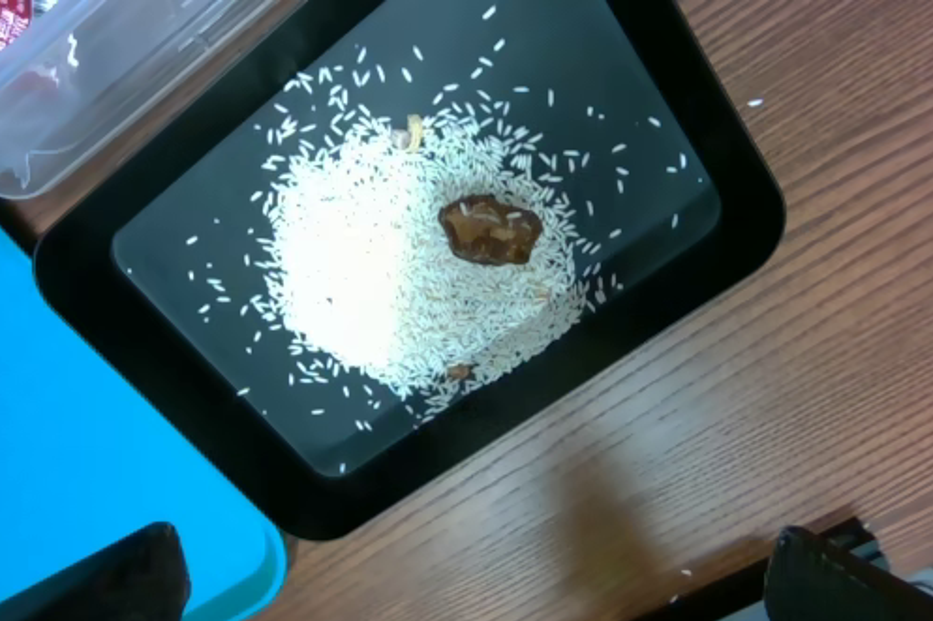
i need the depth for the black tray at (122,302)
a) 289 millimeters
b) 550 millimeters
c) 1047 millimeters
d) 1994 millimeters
a) 289 millimeters

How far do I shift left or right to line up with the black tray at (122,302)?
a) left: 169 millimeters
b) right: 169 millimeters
a) left: 169 millimeters

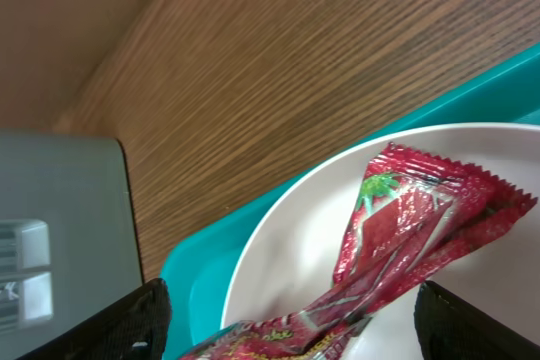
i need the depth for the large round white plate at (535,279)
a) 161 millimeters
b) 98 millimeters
b) 98 millimeters

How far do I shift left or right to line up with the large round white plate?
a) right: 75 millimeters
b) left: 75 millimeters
a) right: 75 millimeters

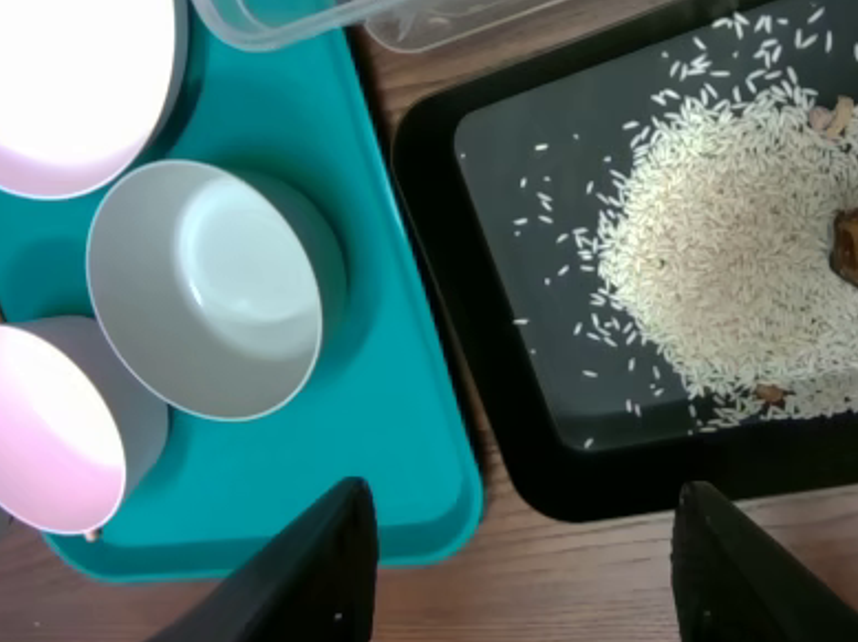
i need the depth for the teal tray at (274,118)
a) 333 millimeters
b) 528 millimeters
a) 333 millimeters

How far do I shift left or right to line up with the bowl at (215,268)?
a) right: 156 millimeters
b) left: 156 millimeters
b) left: 156 millimeters

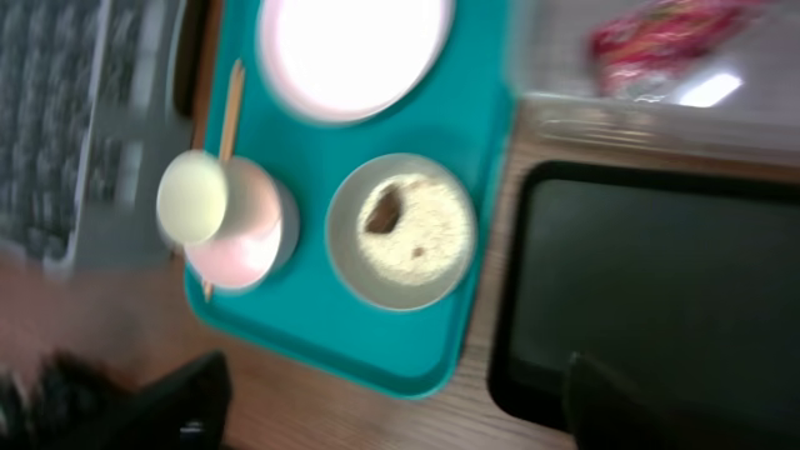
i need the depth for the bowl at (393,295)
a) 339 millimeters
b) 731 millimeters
a) 339 millimeters

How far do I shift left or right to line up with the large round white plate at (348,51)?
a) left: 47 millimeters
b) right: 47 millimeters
a) left: 47 millimeters

